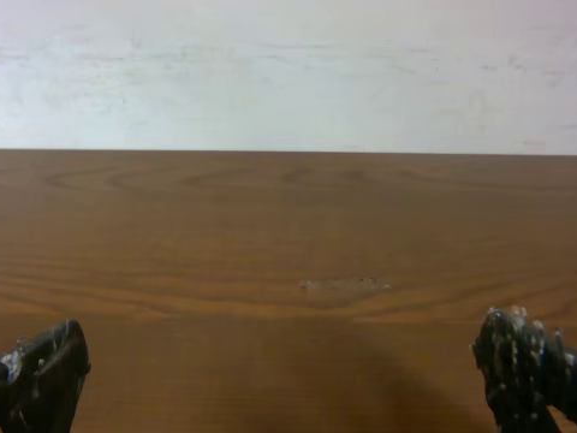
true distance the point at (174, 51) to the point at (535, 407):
57 cm
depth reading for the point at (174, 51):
54 cm
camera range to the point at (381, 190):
52 cm
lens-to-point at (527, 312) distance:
34 cm
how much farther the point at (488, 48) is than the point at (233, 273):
17 cm
